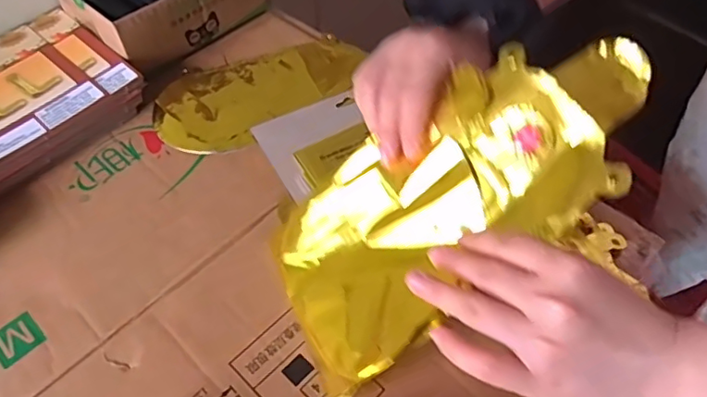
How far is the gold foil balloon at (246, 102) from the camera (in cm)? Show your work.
Endpoints: (152, 113), (365, 56)
True span ≈ 21.6 cm
Span in pixels = sqrt((365 - 152)^2 + (113 - 56)^2) = 220 px
Focal length ≈ 570 px
Depth = focal length * true span / span in pixels = 570 * 21.6 / 220 = 56.0 cm
